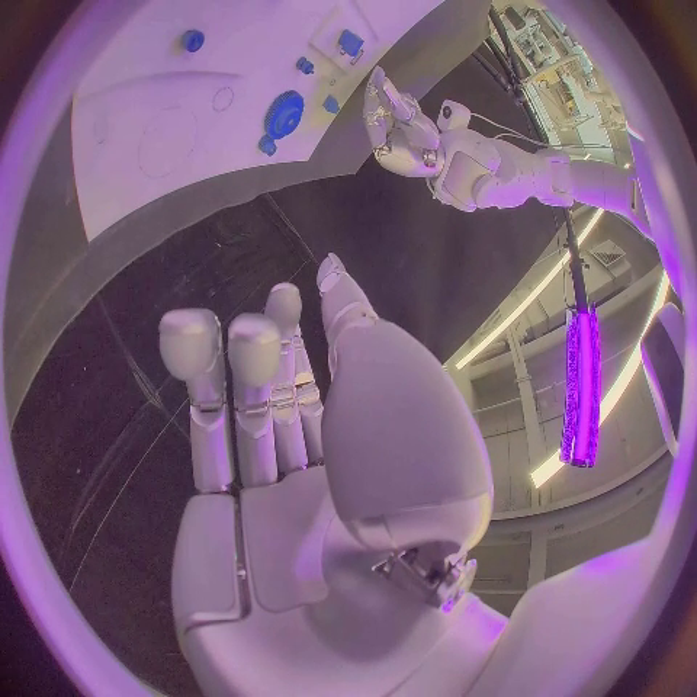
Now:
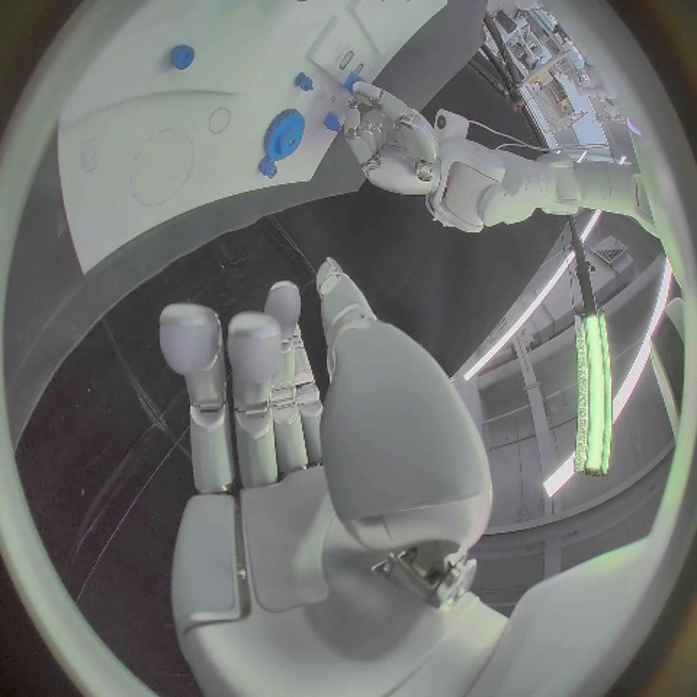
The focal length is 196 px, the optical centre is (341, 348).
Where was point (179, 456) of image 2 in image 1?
[173, 433]
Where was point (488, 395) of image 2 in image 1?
[480, 385]
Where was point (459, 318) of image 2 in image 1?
[453, 306]
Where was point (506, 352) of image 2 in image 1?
[498, 344]
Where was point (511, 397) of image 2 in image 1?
[502, 388]
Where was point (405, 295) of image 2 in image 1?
[400, 280]
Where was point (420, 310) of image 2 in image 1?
[414, 295]
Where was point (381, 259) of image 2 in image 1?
[376, 242]
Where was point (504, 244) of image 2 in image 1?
[500, 236]
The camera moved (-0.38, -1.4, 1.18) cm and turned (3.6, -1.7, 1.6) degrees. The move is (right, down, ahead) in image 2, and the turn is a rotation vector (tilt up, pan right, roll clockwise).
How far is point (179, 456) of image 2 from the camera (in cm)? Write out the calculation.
In image 1: (173, 433)
Lens distortion: too large to triangulate
Depth by eye ≈ 47.9 cm
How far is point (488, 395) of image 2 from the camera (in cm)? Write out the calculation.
In image 1: (480, 385)
Lens distortion: too large to triangulate
Depth by eye ≈ 236.9 cm
